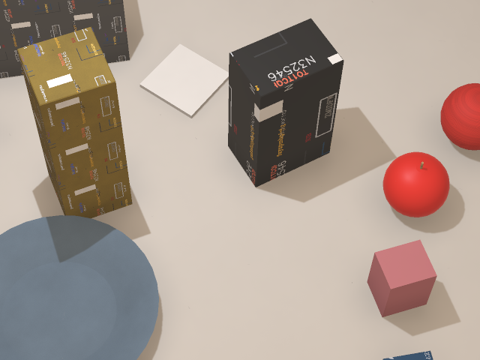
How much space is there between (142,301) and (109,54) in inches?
12.60

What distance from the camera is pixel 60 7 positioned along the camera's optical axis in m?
1.147

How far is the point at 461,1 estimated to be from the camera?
1.301m

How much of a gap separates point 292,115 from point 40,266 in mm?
301

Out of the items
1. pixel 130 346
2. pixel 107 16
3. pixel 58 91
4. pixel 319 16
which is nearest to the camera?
pixel 58 91

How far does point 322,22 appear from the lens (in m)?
1.280

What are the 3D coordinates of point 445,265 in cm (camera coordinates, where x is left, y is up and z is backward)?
(-21.4, -8.9, -110.5)

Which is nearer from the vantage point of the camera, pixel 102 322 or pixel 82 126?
pixel 82 126

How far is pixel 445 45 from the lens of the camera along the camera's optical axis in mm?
1263

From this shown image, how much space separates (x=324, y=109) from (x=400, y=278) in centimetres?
19.5

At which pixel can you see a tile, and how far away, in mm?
[185,80], 1222 mm

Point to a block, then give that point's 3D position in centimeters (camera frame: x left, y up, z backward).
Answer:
[401,278], at (-15.6, -9.5, -102.5)

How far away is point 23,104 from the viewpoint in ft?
3.960

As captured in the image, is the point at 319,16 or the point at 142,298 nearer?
the point at 142,298

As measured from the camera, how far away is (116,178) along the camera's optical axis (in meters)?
1.086

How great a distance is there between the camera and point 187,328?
1063mm

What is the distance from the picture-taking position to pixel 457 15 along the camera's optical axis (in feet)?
4.229

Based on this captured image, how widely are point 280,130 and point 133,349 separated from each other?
10.41 inches

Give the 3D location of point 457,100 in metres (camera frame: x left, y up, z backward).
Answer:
(-0.235, 0.086, -1.143)
